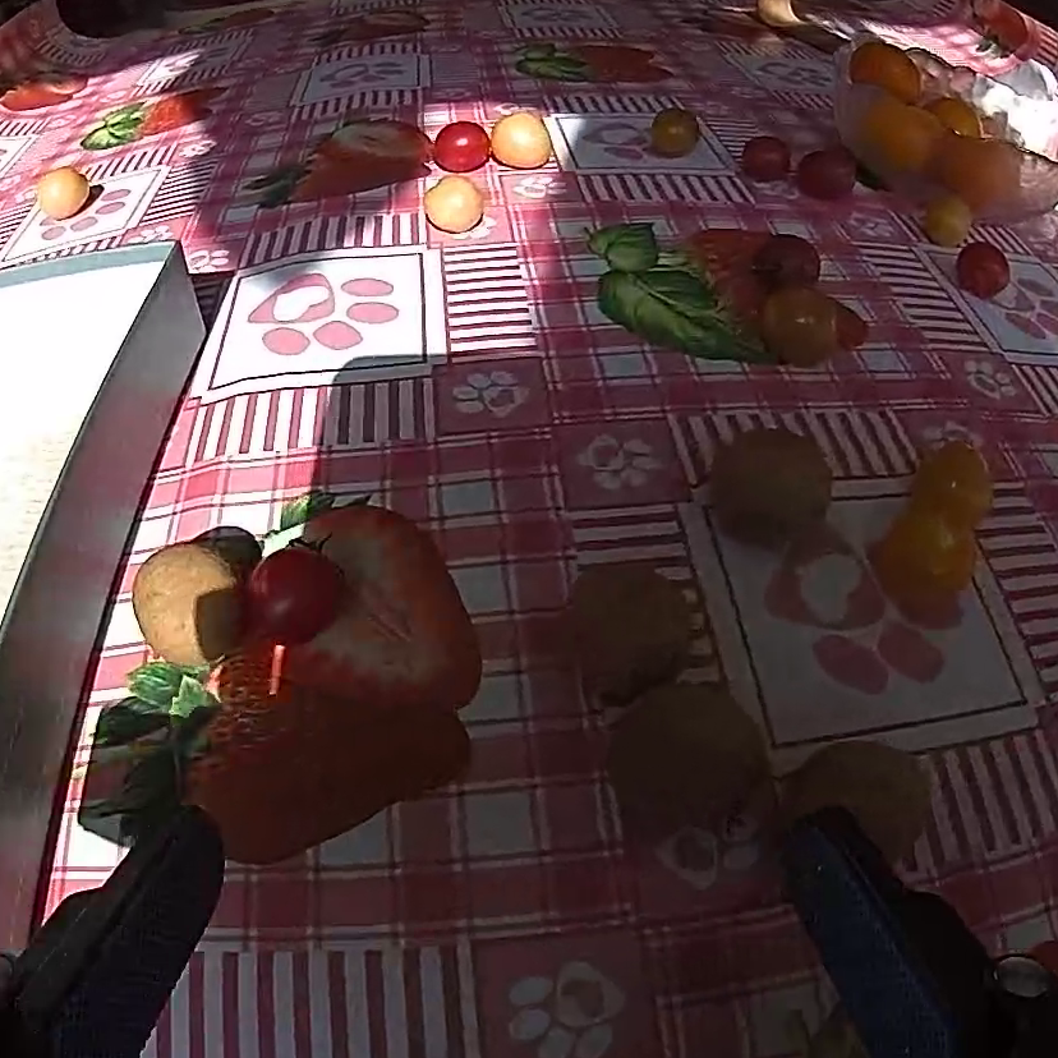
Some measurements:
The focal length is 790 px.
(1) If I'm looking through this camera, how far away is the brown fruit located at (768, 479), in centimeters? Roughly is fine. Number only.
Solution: 16
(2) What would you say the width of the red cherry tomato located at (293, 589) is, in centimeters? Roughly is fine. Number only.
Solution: 2
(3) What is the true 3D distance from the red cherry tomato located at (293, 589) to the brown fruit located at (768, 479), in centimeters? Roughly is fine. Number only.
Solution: 10
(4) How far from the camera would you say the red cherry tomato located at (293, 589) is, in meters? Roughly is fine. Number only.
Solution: 0.15
